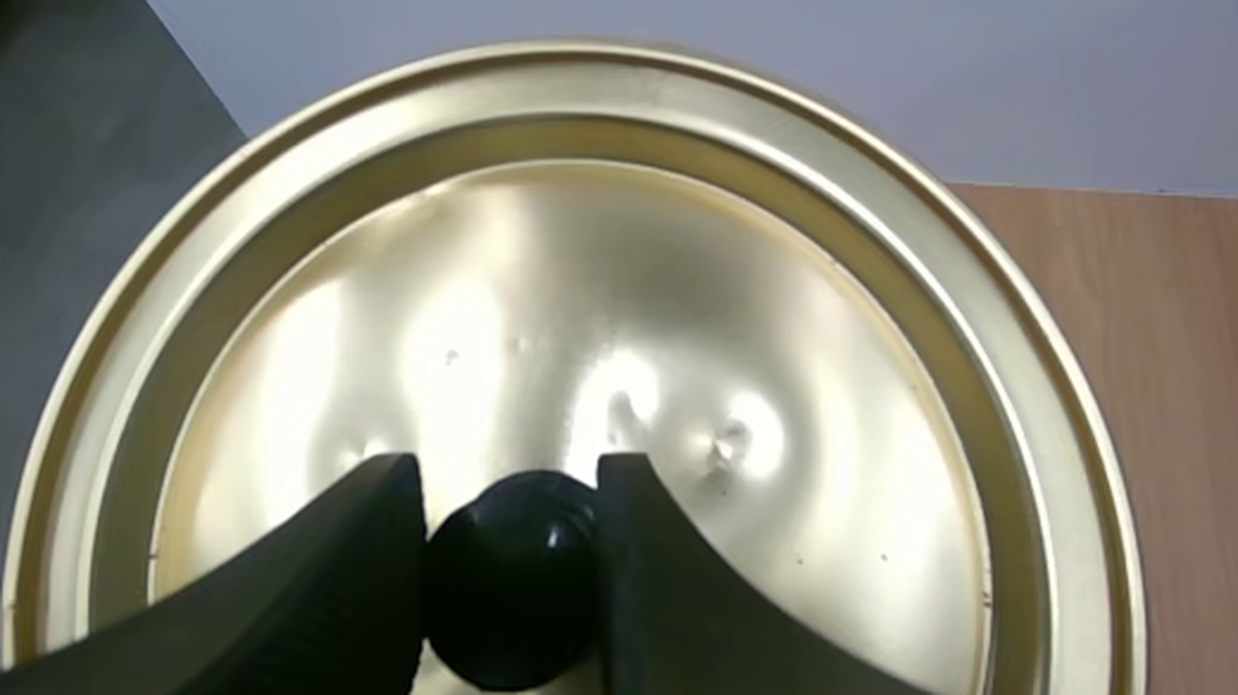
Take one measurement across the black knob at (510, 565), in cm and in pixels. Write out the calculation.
True size ≈ 2.6 cm
Edge pixels: (510, 477), (510, 691)
Apparent size = 691 - 477 = 214 px
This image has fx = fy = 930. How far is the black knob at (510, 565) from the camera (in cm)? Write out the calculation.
Distance from the camera = focal length * true size / apparent size = 930 * 2.6 / 214 = 11.3 cm
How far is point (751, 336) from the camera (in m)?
0.145
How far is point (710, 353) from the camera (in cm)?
14.6
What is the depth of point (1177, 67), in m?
0.448
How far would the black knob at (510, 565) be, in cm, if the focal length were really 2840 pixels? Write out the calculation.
Distance from the camera = focal length * true size / apparent size = 2840 * 2.6 / 214 = 34.5 cm
